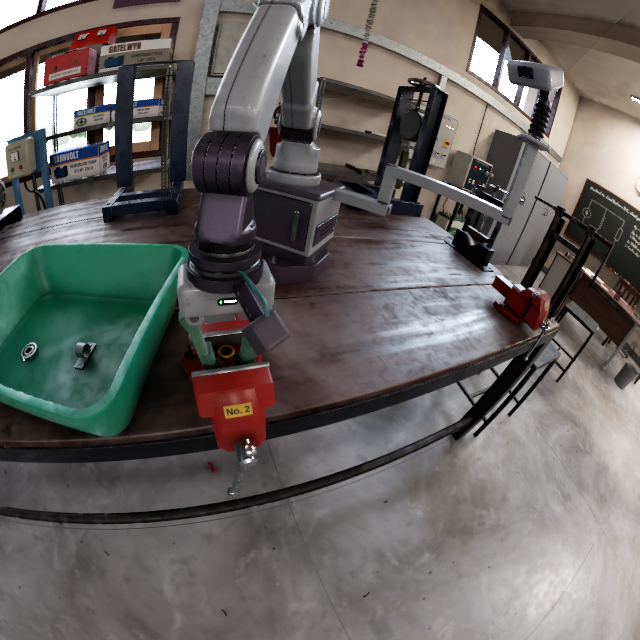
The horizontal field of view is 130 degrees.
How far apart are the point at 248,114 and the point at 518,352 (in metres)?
0.856

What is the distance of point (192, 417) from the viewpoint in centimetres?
35.2

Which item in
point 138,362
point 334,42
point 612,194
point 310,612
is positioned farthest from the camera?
point 612,194

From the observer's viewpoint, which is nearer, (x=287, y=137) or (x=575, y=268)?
(x=287, y=137)

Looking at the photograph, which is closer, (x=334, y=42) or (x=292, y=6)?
(x=292, y=6)

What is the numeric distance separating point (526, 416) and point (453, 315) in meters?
1.447

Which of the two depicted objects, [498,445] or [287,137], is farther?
[498,445]

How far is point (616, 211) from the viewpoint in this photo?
8.188 feet

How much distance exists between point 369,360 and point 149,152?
2.269 metres

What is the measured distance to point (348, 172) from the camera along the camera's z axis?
202.5 centimetres

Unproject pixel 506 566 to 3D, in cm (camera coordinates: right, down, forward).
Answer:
(84.9, 112.3, 73.1)

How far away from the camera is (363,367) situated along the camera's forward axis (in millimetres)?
489

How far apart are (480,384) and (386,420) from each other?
79.1cm

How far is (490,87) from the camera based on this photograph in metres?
2.076

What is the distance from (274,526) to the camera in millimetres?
858

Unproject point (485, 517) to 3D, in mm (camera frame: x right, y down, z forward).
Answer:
(780, 930, 943)

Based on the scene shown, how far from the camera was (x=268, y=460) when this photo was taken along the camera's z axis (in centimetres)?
107.2

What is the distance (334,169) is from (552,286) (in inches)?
115.28

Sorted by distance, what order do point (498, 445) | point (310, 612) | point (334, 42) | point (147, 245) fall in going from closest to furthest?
point (147, 245) < point (310, 612) < point (498, 445) < point (334, 42)

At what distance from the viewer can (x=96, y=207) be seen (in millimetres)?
874

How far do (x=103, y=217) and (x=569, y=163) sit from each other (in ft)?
20.316

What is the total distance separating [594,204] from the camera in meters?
2.855

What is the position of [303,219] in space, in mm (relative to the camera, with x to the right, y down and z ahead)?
(-34, -208, 559)
